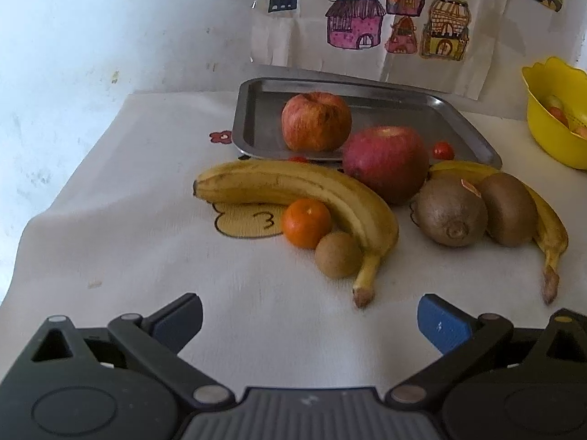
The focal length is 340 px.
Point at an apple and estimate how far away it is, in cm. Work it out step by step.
Position in the image: (315, 120)
Opposite edges: (281, 122), (351, 122)
Size in pixels = 351 - 281 = 70 px
Real size ≈ 6.5 cm
Distance from the camera = focal length × real size / size in pixels = 340 × 6.5 / 70 = 31.6 cm
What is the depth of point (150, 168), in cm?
28.2
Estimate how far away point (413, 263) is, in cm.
22.7
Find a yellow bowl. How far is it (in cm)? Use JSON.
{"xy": [562, 81], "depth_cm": 44.7}
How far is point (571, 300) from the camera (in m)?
0.207
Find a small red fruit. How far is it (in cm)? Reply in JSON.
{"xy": [442, 149], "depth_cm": 33.7}
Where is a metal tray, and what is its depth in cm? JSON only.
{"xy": [262, 98], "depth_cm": 42.0}
